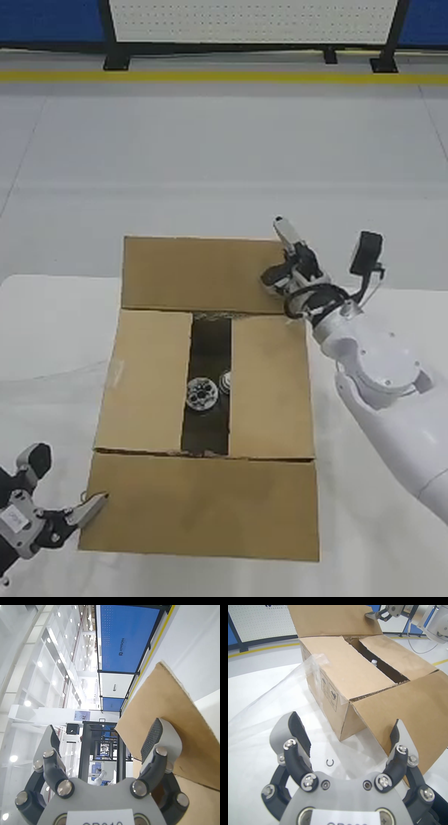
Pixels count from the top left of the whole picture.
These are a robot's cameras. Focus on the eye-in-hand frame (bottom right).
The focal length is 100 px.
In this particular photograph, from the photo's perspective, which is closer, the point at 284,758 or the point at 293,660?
the point at 284,758

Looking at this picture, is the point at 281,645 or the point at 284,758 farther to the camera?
the point at 281,645

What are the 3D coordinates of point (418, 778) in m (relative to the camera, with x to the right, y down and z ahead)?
(0.059, 0.047, 0.066)

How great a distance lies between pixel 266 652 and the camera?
168.1 cm

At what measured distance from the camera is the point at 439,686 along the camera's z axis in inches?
7.08

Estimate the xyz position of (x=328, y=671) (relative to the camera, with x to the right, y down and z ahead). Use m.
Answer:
(-0.017, -0.079, 0.179)

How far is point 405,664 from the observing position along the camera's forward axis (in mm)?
246

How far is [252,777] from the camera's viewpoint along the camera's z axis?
0.215 meters

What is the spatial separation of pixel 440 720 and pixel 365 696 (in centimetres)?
12.9

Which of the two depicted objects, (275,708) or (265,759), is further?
(275,708)

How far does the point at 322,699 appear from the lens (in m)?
0.257

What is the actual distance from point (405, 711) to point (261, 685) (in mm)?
451

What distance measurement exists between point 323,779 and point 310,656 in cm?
21.7

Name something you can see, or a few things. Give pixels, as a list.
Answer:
- small C-shaped metal ring [329,762]
- clear plastic sheet [273,699]
- white bottle cap [374,661]

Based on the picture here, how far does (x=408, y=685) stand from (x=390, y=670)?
0.362ft

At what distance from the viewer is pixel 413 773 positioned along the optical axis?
0.069 m

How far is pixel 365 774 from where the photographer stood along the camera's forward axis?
0.231 meters

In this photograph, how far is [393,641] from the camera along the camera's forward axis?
311mm
